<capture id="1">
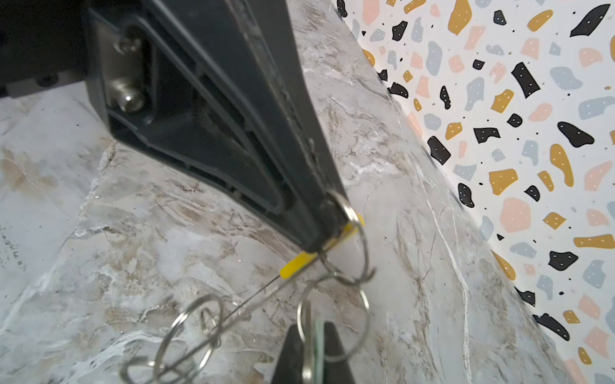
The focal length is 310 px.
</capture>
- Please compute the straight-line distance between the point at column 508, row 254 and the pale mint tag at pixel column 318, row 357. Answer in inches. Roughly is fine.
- 25 in
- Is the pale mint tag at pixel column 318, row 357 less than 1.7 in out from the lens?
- no
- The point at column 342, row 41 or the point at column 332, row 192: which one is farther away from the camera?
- the point at column 342, row 41
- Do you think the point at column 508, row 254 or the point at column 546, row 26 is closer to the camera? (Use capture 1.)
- the point at column 546, row 26
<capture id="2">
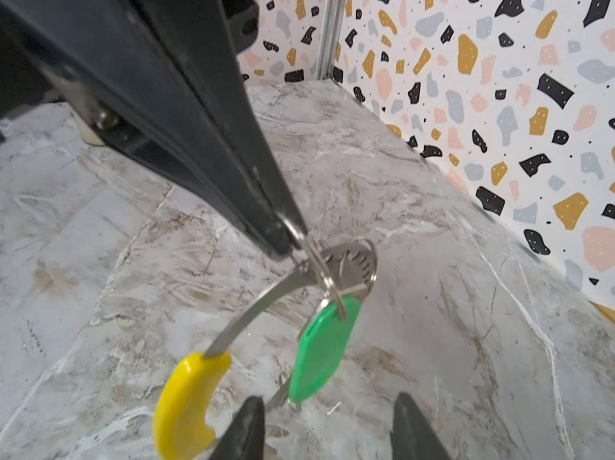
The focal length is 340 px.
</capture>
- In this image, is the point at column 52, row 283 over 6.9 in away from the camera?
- yes
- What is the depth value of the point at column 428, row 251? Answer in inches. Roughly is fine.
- 19 in
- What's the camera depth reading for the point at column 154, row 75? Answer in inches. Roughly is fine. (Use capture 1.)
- 3 in
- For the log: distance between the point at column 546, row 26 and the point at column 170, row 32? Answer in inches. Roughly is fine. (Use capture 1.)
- 24 in
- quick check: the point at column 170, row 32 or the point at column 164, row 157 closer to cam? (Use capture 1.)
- the point at column 170, row 32
